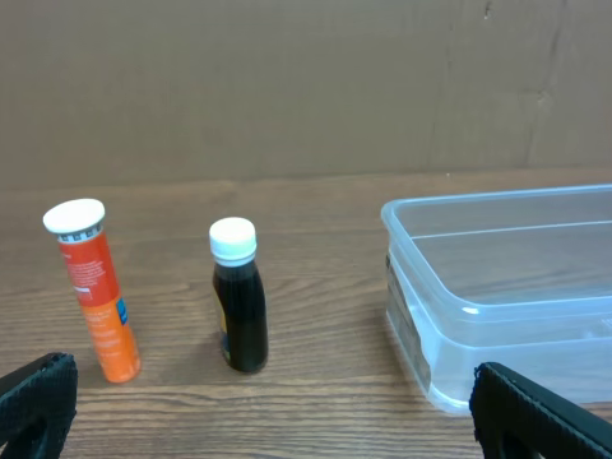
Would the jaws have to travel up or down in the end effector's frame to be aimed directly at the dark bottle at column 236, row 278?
In the gripper's frame, pointing straight at the dark bottle at column 236, row 278 requires the gripper to move down.
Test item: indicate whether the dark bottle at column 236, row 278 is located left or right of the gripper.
Left, no doubt.
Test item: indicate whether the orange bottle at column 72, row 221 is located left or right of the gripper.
Left, no doubt.
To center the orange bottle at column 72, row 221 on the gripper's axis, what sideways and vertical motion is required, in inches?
It's 4.5 in to the left and 1.1 in down.
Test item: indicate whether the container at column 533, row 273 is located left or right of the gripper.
Right, no doubt.
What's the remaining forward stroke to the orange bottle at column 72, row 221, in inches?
Looks like 5.7 in.
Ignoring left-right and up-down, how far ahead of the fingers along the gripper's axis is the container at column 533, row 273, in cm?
Approximately 24.4 cm.
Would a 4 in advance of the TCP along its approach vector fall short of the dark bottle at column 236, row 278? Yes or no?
yes
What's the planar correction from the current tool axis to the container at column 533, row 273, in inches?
The sideways and vertical offset from the gripper's axis to the container at column 533, row 273 is 9.2 in to the right and 4.9 in down.
